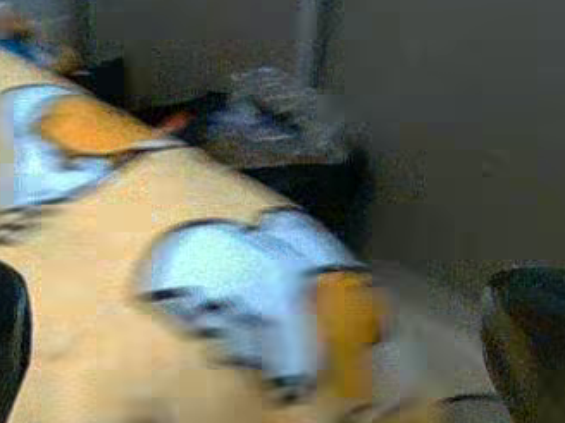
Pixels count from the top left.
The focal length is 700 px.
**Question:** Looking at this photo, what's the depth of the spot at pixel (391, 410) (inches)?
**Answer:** 19.8 in

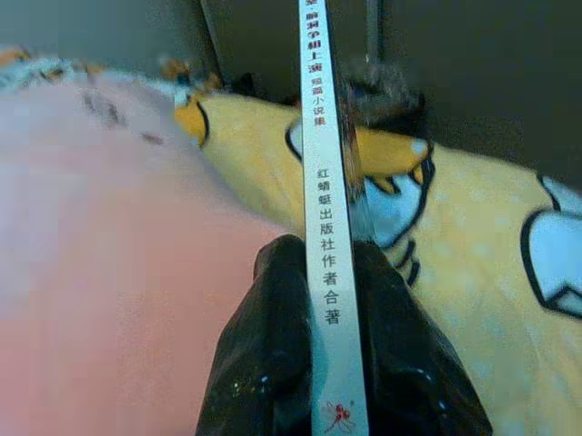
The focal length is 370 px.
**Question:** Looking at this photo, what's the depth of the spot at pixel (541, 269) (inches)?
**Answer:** 9.8 in

